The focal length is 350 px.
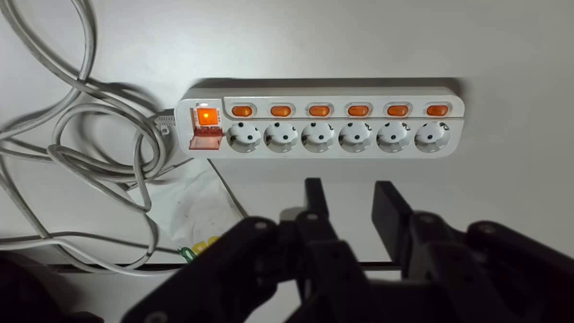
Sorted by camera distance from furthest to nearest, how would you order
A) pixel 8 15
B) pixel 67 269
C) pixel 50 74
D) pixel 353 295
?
pixel 67 269 > pixel 50 74 > pixel 8 15 > pixel 353 295

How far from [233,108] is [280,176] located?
0.128m

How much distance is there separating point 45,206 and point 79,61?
0.236 m

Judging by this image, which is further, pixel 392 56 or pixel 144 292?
pixel 144 292

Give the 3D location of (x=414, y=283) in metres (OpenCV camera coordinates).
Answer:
(0.035, 0.033, 0.097)

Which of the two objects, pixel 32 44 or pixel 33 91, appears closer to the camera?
pixel 32 44

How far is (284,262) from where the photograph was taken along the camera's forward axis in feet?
0.393

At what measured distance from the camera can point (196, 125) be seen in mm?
399

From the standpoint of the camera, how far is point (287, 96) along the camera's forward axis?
1.246ft

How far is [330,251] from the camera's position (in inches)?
3.91

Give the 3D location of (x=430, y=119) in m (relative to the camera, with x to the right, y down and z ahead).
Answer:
(0.155, -0.045, 0.384)

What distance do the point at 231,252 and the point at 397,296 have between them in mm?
47

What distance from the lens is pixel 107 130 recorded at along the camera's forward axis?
444 mm

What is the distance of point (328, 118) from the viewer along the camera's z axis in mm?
388

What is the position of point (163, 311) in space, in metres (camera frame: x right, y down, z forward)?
(-0.029, 0.035, 0.082)

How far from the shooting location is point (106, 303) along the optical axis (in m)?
0.613

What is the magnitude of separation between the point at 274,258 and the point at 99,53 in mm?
378

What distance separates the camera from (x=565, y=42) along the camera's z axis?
1.241 ft

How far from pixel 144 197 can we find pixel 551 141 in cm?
51.1

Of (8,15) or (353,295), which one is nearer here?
(353,295)

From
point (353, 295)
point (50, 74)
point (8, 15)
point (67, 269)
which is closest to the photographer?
point (353, 295)

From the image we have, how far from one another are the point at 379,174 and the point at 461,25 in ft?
0.645

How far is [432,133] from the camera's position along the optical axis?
0.405m
